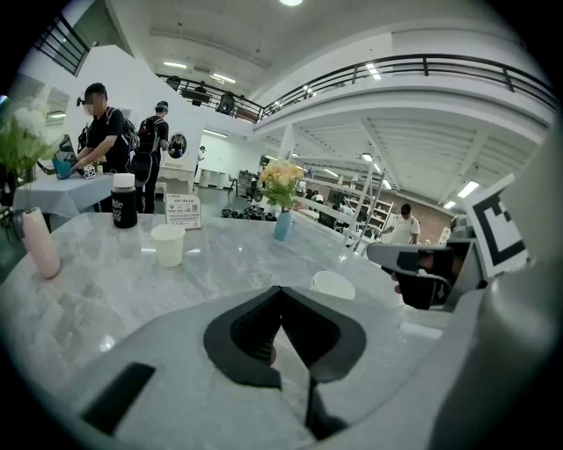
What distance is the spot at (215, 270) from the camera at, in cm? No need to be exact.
28 cm.
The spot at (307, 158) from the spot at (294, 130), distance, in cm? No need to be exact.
97 cm.
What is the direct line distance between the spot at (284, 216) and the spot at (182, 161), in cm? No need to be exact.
326 cm.
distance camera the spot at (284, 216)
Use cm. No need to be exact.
51 cm.
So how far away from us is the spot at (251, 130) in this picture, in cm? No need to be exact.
425 cm.
